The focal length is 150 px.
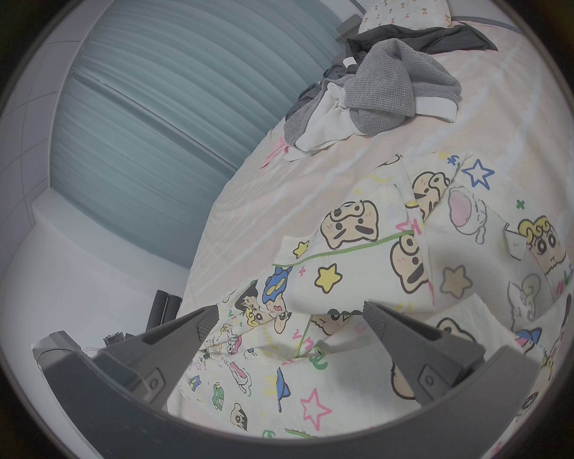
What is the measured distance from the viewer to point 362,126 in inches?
6.96

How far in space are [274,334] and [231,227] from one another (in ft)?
1.301

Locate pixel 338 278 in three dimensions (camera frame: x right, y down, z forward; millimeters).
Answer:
(38, 35, 106)

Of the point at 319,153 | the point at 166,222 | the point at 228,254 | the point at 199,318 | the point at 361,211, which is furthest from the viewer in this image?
the point at 166,222

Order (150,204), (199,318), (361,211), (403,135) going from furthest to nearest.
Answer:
(150,204)
(403,135)
(361,211)
(199,318)

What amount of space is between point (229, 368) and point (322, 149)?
0.403 metres

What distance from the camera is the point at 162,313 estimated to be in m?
1.410

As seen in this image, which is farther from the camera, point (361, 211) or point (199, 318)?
point (361, 211)

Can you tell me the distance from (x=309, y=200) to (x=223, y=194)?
0.967 metres

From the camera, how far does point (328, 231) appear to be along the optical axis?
0.130 metres

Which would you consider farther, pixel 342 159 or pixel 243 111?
pixel 243 111

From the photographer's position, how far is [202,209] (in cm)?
153.9

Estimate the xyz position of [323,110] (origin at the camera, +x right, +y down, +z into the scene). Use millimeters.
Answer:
(69, -220, 238)

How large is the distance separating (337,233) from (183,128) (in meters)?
1.540

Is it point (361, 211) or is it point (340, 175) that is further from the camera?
point (340, 175)

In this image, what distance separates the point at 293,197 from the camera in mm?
276

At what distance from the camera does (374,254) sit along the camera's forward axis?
9.6 centimetres

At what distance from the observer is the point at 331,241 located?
0.405ft

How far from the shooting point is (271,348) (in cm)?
14.6

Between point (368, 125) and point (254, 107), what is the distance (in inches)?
50.64

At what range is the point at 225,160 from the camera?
1.276 m

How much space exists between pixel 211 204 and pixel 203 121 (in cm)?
81.0

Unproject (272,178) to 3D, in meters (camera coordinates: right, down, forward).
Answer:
(-0.040, -0.141, 0.411)
